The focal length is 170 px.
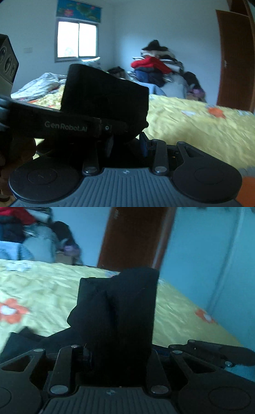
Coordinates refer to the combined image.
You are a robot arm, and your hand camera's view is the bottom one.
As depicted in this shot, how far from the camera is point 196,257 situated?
3.662 ft

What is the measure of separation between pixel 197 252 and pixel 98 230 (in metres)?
1.641

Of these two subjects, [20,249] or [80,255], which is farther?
[80,255]

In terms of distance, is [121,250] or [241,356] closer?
[241,356]

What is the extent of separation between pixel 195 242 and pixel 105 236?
1525mm

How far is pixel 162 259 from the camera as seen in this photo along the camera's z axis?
1.542m

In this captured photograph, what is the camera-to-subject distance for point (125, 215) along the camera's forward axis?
2.199 meters

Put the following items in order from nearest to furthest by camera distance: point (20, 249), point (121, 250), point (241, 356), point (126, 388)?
point (126, 388) → point (241, 356) → point (20, 249) → point (121, 250)

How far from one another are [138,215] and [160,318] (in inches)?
89.22

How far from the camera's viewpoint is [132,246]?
2.459 m

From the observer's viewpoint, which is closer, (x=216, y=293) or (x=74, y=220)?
(x=216, y=293)

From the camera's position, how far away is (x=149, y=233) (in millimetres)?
2424

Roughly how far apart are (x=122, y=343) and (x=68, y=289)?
0.441 m

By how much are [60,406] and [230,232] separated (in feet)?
3.647

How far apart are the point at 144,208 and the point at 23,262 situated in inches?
86.39

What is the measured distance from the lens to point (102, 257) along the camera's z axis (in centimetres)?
240.7

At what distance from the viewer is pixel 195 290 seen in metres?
1.110

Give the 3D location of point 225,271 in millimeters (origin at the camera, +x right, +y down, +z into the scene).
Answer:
(577, -215, 858)

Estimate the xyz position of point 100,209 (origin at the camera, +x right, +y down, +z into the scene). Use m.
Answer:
(-0.362, -1.429, 2.093)

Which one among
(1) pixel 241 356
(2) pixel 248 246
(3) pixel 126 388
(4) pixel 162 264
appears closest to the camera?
(3) pixel 126 388

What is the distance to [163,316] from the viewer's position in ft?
1.628

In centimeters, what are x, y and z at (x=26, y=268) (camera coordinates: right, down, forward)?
(-37.2, -15.3, 53.4)

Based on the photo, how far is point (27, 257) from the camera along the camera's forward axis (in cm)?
83.2
